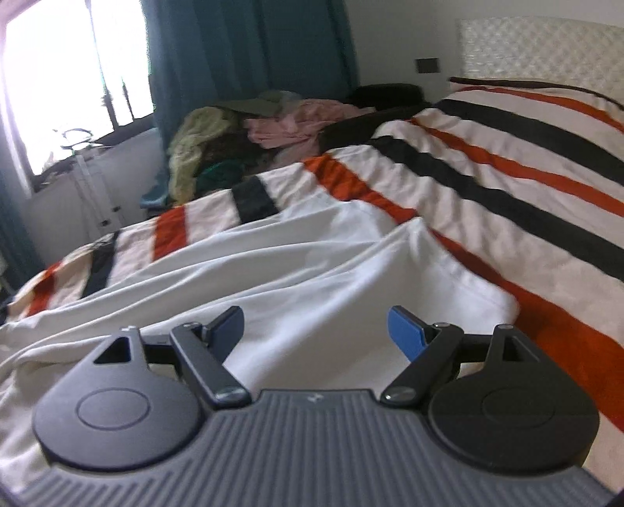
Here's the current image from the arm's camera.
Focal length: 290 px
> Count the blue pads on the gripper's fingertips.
There are two blue pads.
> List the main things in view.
Bed with covers, white cloth, pile of clothes, curtains, window, headboard, gripper
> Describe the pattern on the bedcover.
It has wide black and orange-red stripes on a pale background.
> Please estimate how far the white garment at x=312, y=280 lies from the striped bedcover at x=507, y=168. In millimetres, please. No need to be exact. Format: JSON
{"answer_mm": 550}
